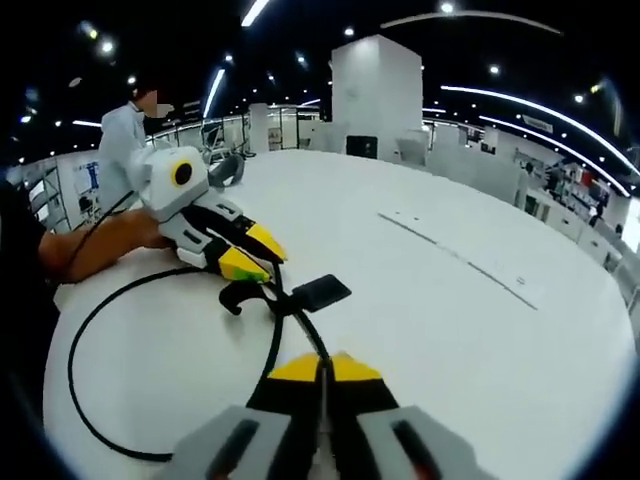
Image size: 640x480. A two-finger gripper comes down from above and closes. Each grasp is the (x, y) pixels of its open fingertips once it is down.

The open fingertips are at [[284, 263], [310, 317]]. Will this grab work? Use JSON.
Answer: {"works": false, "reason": "misses"}

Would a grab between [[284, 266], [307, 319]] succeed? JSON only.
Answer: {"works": false, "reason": "misses"}

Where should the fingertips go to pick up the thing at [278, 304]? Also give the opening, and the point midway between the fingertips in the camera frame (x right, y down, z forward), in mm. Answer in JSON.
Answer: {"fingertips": [[252, 330], [259, 269]], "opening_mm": 77, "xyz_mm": [-57, 36, 174]}

